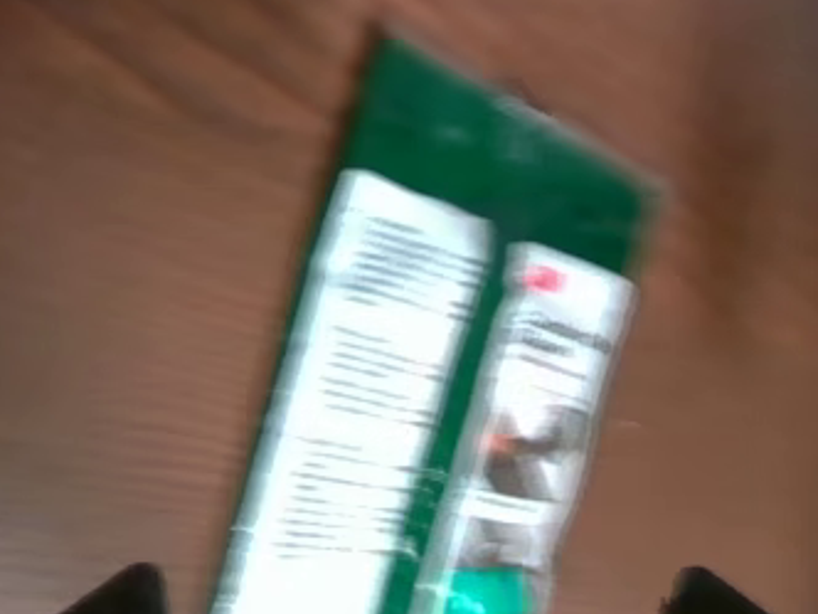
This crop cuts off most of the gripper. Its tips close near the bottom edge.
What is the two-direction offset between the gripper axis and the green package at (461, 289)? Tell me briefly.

You'd move 17 mm right and 33 mm down.

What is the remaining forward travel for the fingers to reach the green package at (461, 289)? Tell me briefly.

Around 173 mm to go.

